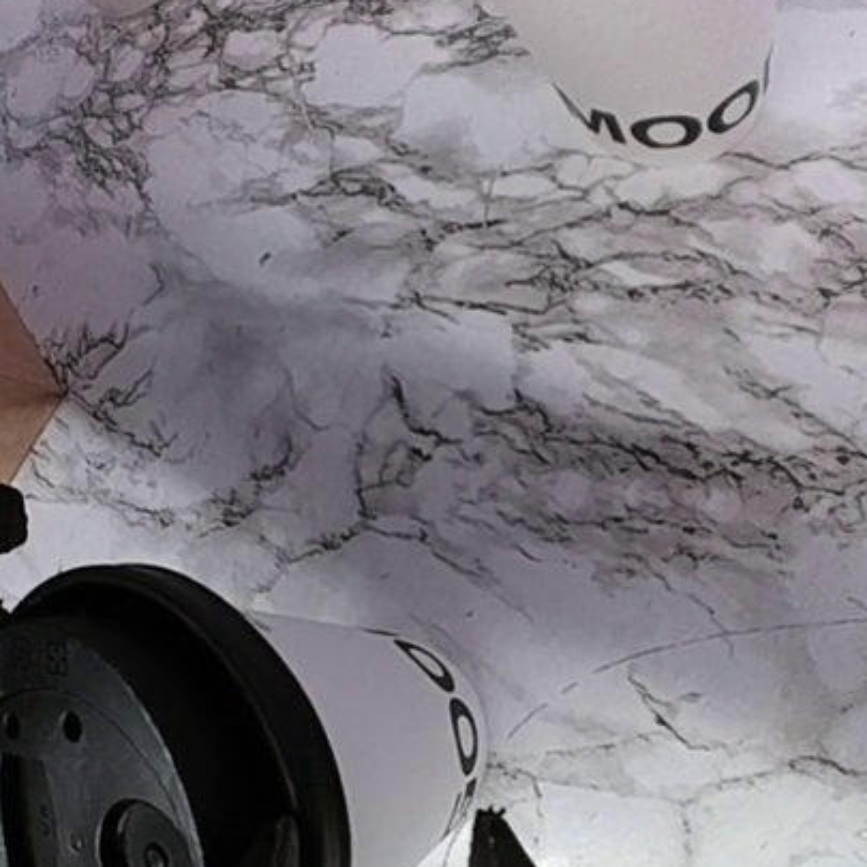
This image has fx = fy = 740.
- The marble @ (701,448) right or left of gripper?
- Right
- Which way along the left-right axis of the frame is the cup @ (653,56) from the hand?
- Right
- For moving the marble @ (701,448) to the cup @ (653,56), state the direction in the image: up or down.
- Up
